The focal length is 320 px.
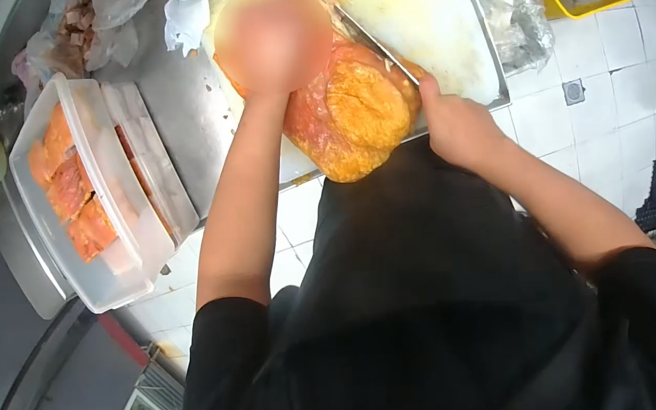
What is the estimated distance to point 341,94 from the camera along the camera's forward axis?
37.0cm

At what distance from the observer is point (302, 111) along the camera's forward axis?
1.299 feet

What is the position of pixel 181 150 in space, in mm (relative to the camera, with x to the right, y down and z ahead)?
(-279, -99, 550)

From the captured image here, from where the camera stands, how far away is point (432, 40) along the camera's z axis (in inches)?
15.02

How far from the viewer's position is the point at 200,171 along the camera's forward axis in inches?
21.86

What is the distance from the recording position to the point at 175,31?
0.428m

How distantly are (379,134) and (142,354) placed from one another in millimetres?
2781

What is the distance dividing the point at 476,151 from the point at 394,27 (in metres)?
0.215

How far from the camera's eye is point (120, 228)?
0.368m

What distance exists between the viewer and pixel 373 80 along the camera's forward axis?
35.6 cm

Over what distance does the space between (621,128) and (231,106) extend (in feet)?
5.567

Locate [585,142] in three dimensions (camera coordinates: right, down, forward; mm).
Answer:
(1209, -313, 1136)

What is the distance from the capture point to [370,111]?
0.367 m

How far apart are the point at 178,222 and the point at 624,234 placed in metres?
0.643

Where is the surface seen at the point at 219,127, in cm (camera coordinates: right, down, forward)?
(-19.1, -13.1, 51.7)

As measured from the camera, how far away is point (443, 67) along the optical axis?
395mm

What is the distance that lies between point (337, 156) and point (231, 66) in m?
0.186
